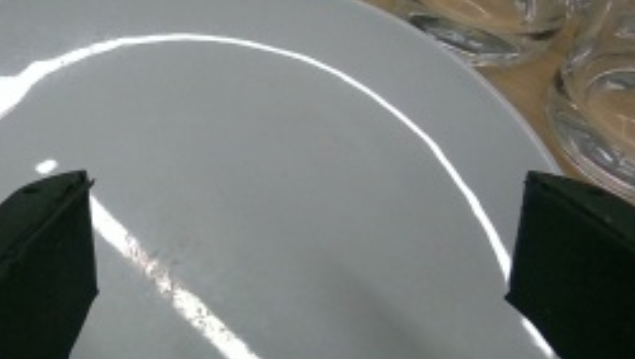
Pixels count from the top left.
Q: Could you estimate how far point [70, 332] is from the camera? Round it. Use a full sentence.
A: Point [70, 332] has a depth from the camera of 0.08 m.
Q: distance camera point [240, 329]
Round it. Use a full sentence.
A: The range from the camera to point [240, 329] is 0.13 m.
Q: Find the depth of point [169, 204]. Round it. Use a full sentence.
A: Point [169, 204] sits 0.15 m from the camera.
